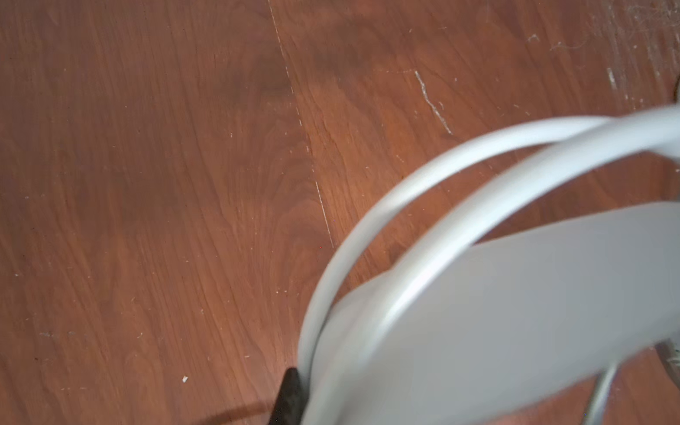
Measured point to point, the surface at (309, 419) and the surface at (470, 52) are 0.258 m apart.
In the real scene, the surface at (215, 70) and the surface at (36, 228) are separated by 0.165 m, point to point.
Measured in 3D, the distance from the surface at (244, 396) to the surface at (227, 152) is 0.160 m.
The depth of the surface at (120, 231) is 0.191 m.
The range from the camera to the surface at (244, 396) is 0.195 m.
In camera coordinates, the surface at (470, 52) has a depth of 0.238 m.
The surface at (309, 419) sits 0.066 m from the camera.
